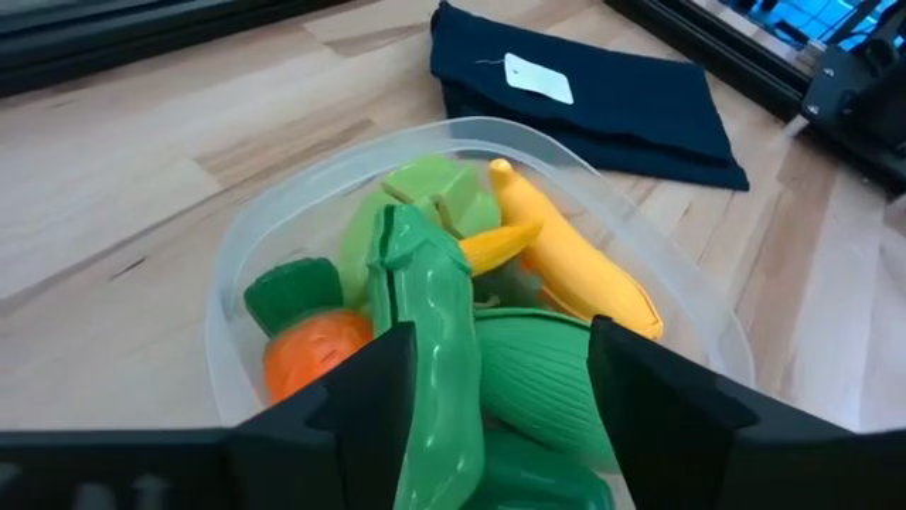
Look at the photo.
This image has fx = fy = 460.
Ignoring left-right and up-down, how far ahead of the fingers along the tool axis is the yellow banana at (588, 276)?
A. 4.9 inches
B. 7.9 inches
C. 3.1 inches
C. 3.1 inches

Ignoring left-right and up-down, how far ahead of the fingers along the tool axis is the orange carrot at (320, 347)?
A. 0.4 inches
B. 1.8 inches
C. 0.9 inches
C. 0.9 inches

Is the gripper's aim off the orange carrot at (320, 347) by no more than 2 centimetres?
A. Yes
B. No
B. No

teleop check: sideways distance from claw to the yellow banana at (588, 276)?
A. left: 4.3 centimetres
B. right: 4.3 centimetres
B. right: 4.3 centimetres

